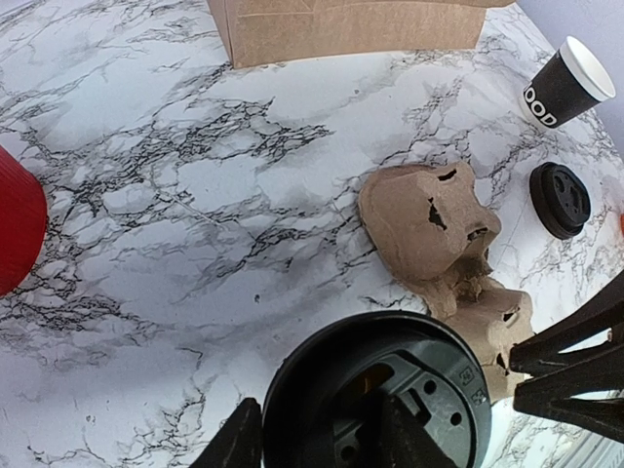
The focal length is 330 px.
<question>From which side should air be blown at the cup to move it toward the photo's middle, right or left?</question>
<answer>Right</answer>
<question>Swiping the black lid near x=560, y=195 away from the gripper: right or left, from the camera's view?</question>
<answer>Right</answer>
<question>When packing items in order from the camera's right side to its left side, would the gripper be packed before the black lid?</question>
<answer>No</answer>
